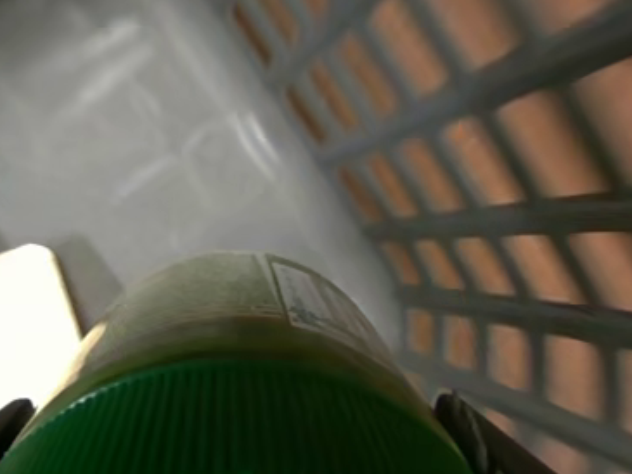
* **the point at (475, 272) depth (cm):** 18.2
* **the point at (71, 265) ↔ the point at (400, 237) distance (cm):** 12.4
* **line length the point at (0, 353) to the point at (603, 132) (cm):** 18.2
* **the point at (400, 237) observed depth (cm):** 20.9
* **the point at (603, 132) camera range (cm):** 11.4
